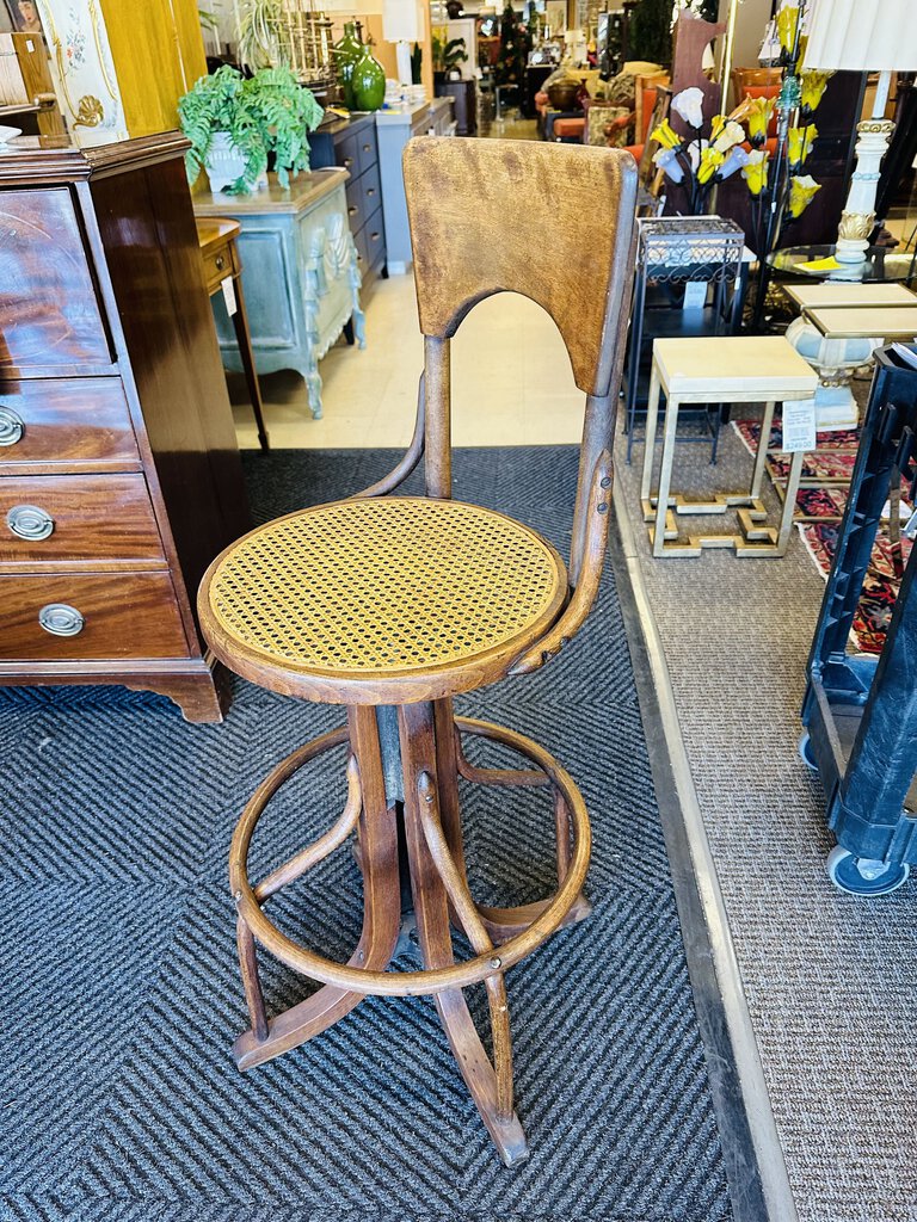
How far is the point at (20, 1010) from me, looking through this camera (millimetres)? It's about 1573 millimetres away.
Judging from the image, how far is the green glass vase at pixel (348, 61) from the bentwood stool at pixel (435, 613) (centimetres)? I get 430.4 centimetres.
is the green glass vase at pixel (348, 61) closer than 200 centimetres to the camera Nope
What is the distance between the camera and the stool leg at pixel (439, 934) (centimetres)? Estimated at 141.4 centimetres.
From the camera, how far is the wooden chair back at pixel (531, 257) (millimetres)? Around 1241 millimetres.
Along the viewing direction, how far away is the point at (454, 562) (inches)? The camera is 50.8 inches from the point at (454, 562).
